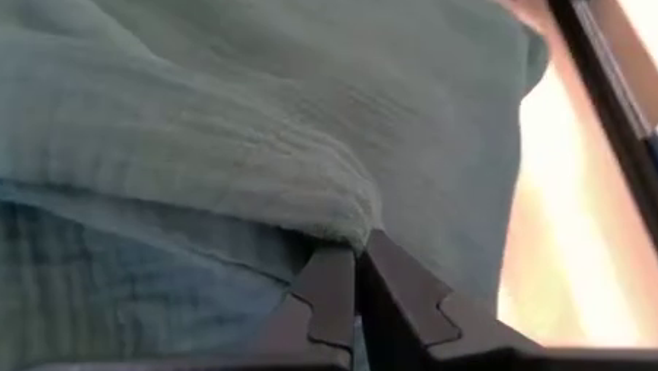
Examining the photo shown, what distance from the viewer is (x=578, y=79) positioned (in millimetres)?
404

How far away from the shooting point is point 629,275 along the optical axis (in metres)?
0.30

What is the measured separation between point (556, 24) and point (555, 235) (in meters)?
0.24

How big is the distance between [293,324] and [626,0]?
1.809 ft

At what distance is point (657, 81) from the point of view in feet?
1.41

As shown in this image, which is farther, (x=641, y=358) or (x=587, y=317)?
(x=587, y=317)

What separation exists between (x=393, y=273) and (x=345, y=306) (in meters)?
0.01

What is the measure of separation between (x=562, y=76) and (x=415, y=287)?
37.8 centimetres

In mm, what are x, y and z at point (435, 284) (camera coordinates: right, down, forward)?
(17, 16, 78)

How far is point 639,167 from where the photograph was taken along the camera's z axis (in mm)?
347

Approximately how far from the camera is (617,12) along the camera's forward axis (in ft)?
1.52

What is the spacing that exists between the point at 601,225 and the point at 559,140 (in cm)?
6.5

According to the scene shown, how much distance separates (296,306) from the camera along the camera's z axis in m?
0.07

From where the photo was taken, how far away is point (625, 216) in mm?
333

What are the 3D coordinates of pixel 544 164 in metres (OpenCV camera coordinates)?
(0.141, -0.014, 0.316)

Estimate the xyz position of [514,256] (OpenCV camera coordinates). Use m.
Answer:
(0.099, 0.038, 0.259)

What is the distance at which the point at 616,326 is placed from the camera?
0.27 m

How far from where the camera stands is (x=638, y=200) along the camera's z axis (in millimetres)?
344

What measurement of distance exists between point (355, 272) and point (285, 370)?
50mm
